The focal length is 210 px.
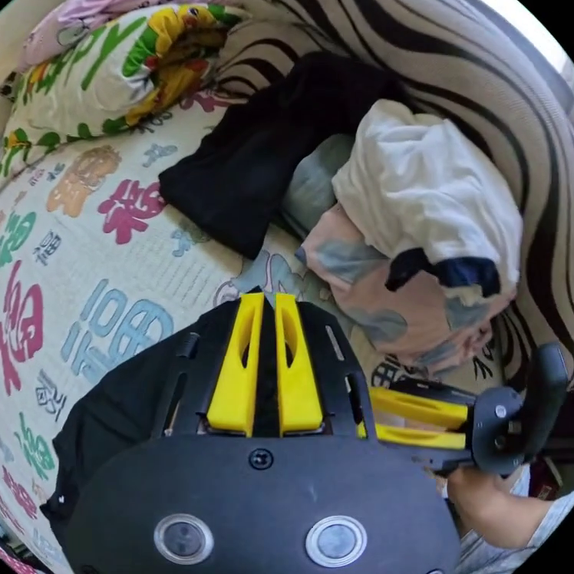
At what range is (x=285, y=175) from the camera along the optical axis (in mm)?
222

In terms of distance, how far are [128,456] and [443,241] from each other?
184mm

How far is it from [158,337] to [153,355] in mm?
21

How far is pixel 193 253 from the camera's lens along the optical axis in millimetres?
243

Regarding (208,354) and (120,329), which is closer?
(208,354)

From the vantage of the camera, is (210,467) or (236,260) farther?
(236,260)

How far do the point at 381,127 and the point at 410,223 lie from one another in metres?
0.094

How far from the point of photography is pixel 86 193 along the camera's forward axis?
247mm

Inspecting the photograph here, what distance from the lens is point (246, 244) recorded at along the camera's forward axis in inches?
8.97

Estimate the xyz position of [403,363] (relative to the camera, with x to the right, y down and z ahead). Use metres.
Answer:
(0.145, 0.093, 0.237)

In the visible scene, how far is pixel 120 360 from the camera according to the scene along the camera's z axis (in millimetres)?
189

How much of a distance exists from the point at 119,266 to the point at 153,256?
5.1 centimetres

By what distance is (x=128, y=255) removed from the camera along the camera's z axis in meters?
0.228

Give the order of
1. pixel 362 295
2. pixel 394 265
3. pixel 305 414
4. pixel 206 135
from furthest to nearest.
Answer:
pixel 206 135 > pixel 362 295 > pixel 394 265 > pixel 305 414

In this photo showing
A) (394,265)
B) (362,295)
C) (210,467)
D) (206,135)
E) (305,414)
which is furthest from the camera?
(206,135)

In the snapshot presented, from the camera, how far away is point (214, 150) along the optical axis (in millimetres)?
265

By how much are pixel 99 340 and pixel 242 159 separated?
28.3cm

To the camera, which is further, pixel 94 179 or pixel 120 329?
pixel 94 179

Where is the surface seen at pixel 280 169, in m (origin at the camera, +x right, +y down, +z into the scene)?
(-0.005, -0.133, 0.223)

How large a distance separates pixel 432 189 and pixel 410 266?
0.213 ft

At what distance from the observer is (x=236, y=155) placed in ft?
0.799

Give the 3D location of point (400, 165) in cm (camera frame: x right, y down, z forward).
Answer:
(8.6, -8.9, 13.4)

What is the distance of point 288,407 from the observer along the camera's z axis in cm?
6.4
